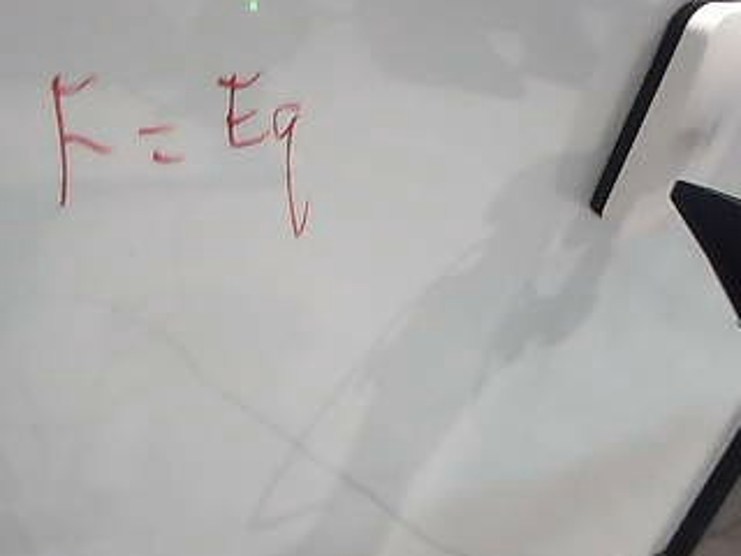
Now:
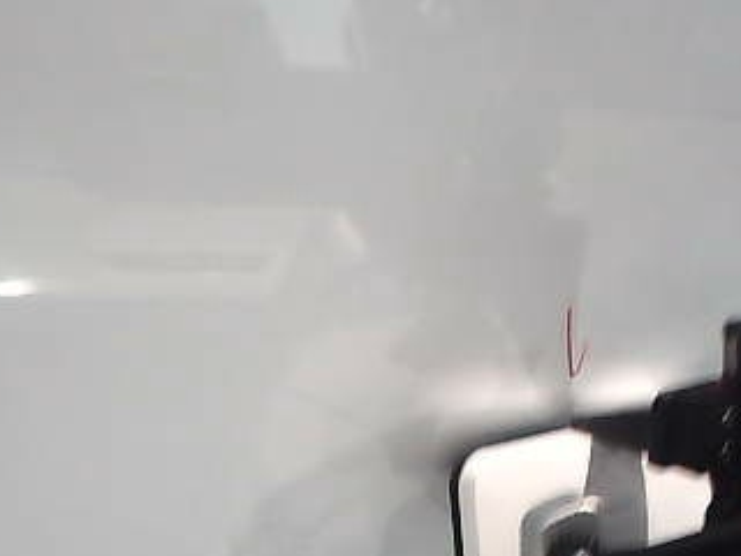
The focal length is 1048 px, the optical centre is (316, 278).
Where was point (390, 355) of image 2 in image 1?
[140, 236]
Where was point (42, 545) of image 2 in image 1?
out of view
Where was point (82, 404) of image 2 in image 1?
out of view
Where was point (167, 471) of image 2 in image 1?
out of view
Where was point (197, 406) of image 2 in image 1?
out of view
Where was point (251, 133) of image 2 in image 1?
out of view
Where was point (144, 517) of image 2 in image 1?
out of view
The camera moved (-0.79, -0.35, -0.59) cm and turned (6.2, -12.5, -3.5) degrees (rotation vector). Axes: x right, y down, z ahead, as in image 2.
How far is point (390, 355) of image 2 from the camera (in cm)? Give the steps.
Match in image 1: (140, 236)
Lens distortion: small
Corrected for the turn = (140, 236) rotated by (-6.2, 12.5, 3.5) degrees = (370, 346)
Parallax in x = 370 − 390 = -20 px
Pixels from centre = 370 − 316 = 54 px
Depth = (focal length × move right − pixels from centre × move ahead) ÷ parallax = (1048 × (-0.79) − 54 × (-0.59)) ÷ (-20) = (-827.92 − (-31.86)) ÷ (-20) = -796.06 ÷ (-20) = 39.8 cm
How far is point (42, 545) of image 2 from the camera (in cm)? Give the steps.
Match in image 1: out of view, so can't triangulate
Depth ≈ 36.9 cm
